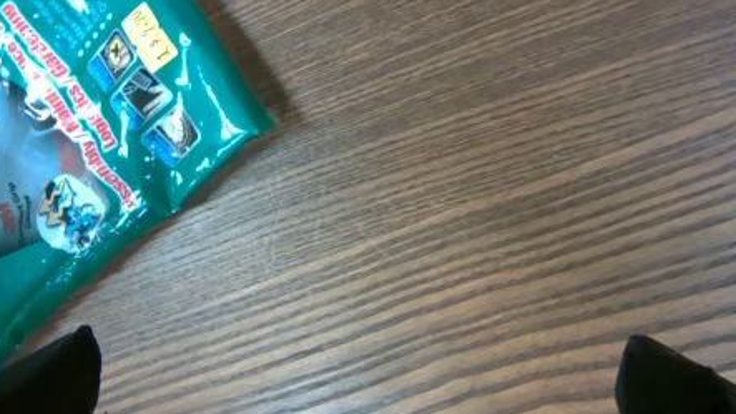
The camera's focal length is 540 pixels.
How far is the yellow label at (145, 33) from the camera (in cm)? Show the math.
Actual size ~ 2.1 cm
Edges: (131, 12), (165, 63)
Size in the image = sqrt((165 - 131)**2 + (63 - 12)**2) = 61 px
Distance = focal length * actual size / size in the image = 540 * 2.1 / 61 = 18.6 cm
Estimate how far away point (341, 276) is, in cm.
19.2
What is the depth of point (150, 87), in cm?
18.4
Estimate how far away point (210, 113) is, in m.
0.182
